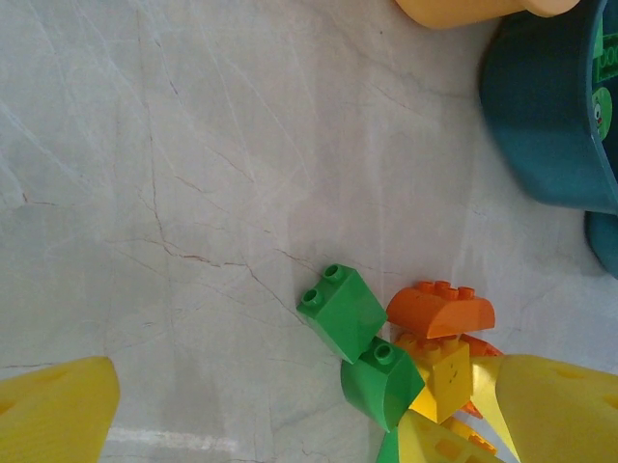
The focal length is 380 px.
Reading this photo right to left, which comes first, the green lego at pixel (340, 308) or the yellow lego at pixel (442, 357)?
Answer:
the yellow lego
With x increasing rightward, is the step dx from the yellow lego at pixel (442, 357) to the image centre positive?
Answer:
no
